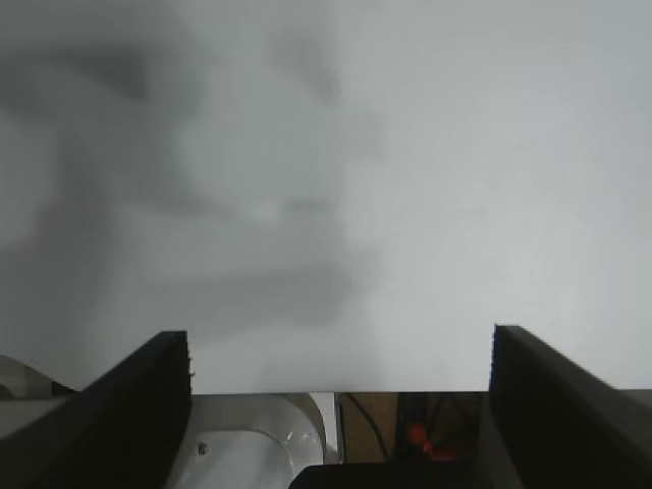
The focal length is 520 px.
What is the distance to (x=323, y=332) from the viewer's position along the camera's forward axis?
0.267m

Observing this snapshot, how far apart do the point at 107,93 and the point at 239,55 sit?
64 millimetres

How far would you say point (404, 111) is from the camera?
0.802ft

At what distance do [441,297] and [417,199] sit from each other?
0.171 feet

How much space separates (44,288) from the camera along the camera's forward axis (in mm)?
263

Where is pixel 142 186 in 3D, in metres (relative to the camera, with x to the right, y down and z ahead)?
(-0.090, -0.022, 0.252)

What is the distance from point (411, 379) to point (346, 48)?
168 millimetres

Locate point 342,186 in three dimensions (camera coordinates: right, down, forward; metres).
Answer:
(0.006, -0.022, 0.251)

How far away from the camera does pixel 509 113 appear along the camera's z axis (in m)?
0.245

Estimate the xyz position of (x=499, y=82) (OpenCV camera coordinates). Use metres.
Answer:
(0.078, -0.070, 0.242)

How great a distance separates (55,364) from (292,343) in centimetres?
12.2

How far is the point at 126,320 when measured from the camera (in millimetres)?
266

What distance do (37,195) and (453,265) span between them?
20.6 cm

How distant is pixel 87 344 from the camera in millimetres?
268

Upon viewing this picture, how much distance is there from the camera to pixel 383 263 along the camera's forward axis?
0.259 m

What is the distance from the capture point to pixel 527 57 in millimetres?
240

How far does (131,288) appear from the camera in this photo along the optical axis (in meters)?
0.262

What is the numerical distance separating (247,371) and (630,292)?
19.7cm
